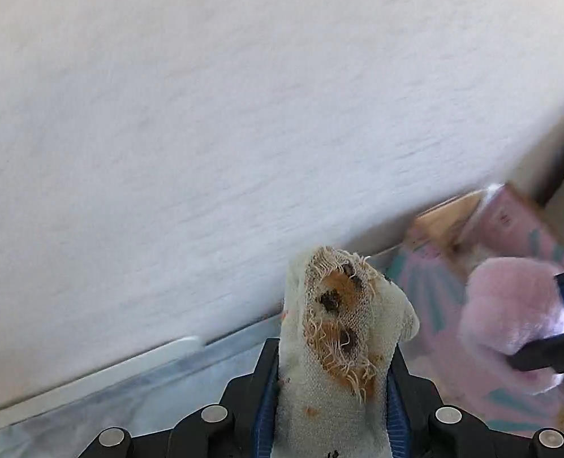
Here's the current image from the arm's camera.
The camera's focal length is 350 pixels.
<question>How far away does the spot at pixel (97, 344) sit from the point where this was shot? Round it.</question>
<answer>10 inches</answer>
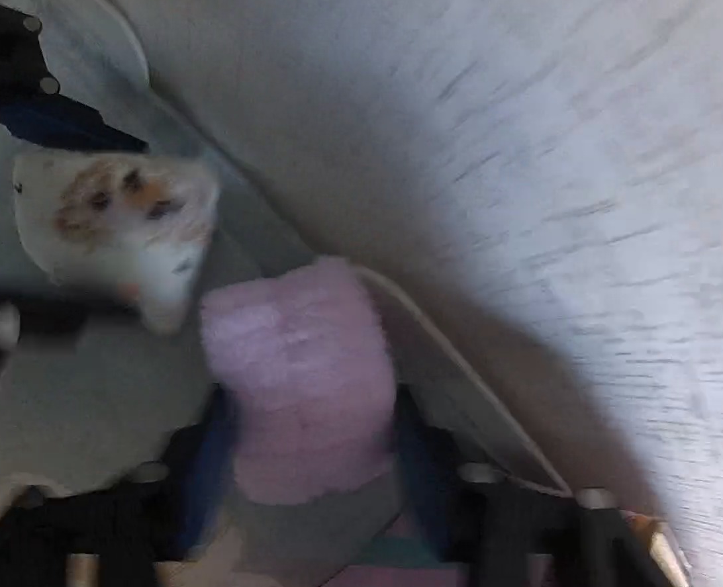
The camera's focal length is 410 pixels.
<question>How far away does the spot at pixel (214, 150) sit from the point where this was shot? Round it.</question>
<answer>5 inches</answer>
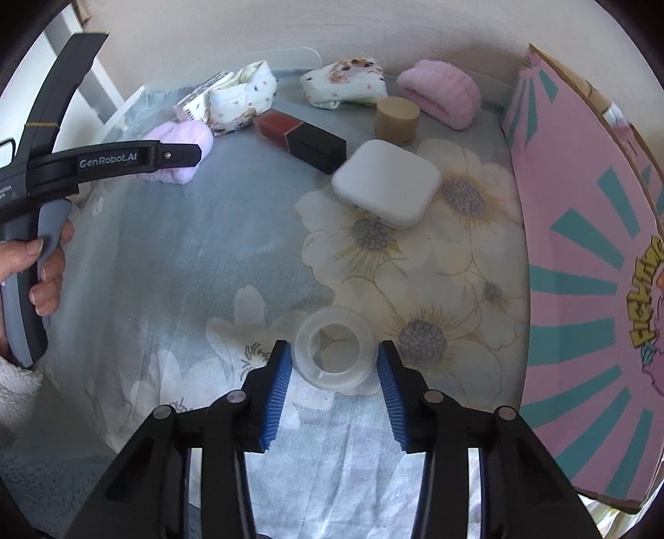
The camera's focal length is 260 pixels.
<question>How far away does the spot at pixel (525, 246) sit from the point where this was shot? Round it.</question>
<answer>6 inches</answer>
